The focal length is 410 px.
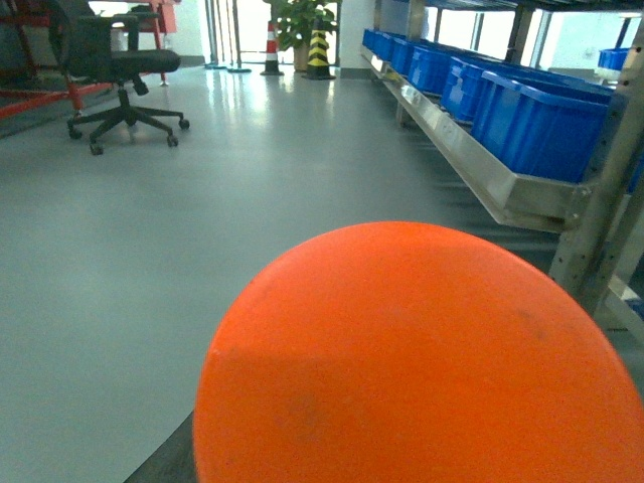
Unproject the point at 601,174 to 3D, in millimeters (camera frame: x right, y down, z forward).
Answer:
(500, -137, 744)

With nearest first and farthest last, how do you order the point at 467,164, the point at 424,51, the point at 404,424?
the point at 404,424, the point at 467,164, the point at 424,51

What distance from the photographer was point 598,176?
75.2 centimetres

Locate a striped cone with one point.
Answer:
[270, 45]

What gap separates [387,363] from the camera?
0.07 metres

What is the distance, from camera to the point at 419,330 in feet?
0.24

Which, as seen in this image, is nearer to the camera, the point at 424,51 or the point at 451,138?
the point at 451,138

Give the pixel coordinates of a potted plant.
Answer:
(297, 20)

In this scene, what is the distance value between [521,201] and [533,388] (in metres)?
0.85

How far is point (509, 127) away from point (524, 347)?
36.68 inches

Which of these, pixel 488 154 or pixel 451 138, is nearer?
pixel 488 154

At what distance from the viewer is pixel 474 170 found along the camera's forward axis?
1.01 metres

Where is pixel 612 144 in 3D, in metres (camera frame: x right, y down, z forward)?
(0.501, -0.186, 0.716)

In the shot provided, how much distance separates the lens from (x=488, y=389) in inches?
2.69

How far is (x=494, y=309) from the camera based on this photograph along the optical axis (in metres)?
0.08

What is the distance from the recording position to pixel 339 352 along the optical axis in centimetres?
7.2

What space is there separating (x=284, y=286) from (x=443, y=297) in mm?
32

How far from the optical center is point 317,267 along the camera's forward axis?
8.6cm
